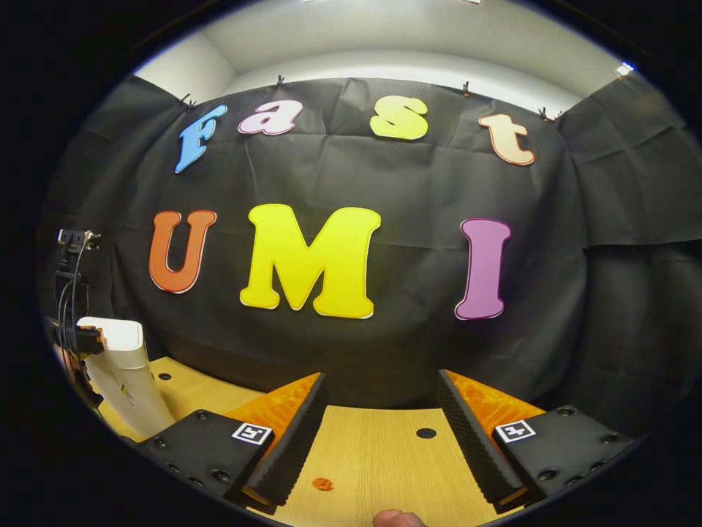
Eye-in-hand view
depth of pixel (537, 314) 490 millimetres
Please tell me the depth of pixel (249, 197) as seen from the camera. 611 millimetres
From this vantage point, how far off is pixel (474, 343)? 523 millimetres
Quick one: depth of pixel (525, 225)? 519 millimetres
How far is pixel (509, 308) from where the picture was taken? 508 millimetres
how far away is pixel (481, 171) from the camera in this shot 563 millimetres
